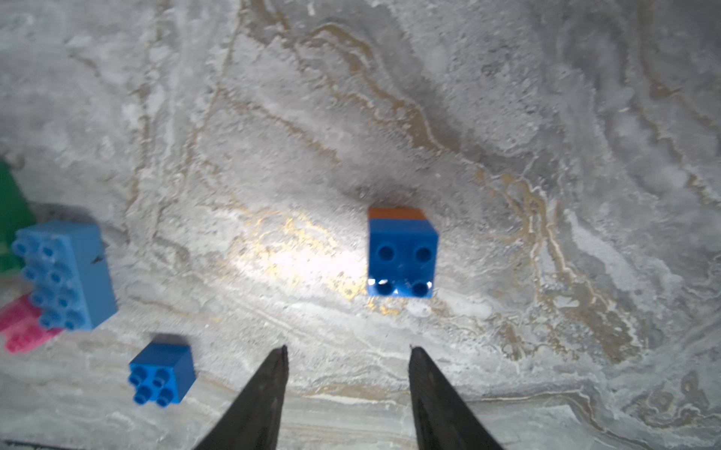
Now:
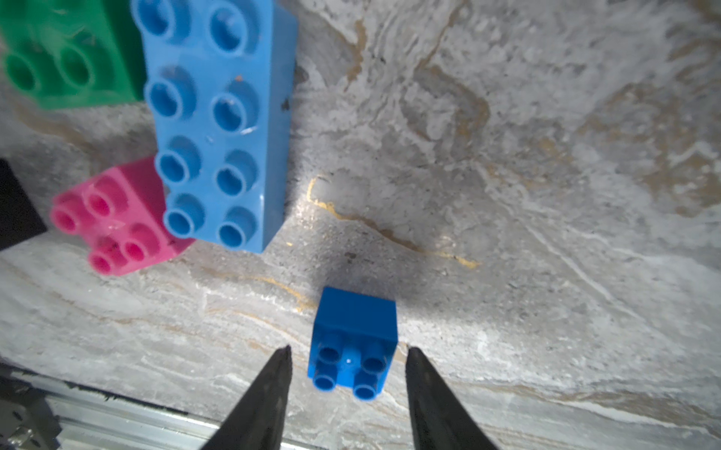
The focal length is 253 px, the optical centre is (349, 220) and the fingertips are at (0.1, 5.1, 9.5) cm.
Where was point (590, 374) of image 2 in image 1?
[311, 374]
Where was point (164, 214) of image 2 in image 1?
[38, 319]
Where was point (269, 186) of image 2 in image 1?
[89, 298]
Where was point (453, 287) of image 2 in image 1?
[214, 333]
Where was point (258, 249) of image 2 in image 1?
[92, 328]
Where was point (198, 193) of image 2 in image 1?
[53, 307]
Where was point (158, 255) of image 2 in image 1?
[42, 339]
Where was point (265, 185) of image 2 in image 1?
[85, 298]
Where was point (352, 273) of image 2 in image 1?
[162, 333]
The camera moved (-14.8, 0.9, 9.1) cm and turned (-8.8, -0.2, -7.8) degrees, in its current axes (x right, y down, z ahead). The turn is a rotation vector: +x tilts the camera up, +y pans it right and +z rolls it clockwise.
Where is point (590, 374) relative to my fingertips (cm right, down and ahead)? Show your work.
Match in image 1: (311, 374)
Lens distortion: small
Corrected for the turn = (311, 374) rotated by (8.8, 0.2, 7.8) degrees = (298, 319)
Shift in x = 298 − 590 = -292 px
Pixels from centre = 298 − 349 = -51 px
Depth = (focal length × move right − pixels from centre × move ahead) ÷ shift = (253 × (-14.8) − (-51) × 9.1) ÷ (-292) = (-3744.4 − (-464.1)) ÷ (-292) = -3280.3 ÷ (-292) = 11.2 cm
Right of the camera ≈ 10.7 cm
Down from the camera ≈ 6.4 cm
From the fingertips = (right, down, depth) − fingertips = (10.7, 6.4, 11.2) − (0.1, 5.1, 9.5) = (10.6, 1.3, 1.7) cm
Between the fingers? no
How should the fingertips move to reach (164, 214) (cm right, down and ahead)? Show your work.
Match in image 1: (38, 319)
Lens distortion: small
Corrected for the turn = (38, 319) rotated by (8.8, 0.2, 7.8) degrees = (43, 236)
Shift in x = 43 − 164 = -121 px
Pixels from centre = 43 − 349 = -306 px
Depth = (focal length × move right − pixels from centre × move ahead) ÷ shift = (253 × (-14.8) − (-306) × 9.1) ÷ (-121) = (-3744.4 − (-2784.6)) ÷ (-121) = -959.8 ÷ (-121) = 7.9 cm
Right of the camera = (x − centre x) × depth ÷ focal length = (164 − 349) × 7.9 ÷ 253 = -5.8 cm
Down from the camera = (y − centre y) × depth ÷ focal length = (214 − 220) × 7.9 ÷ 253 = -0.2 cm
From the fingertips = (right, down, depth) − fingertips = (-5.8, -0.2, 7.9) − (0.1, 5.1, 9.5) = (-5.9, -5.3, -1.6) cm
Between the fingers? no
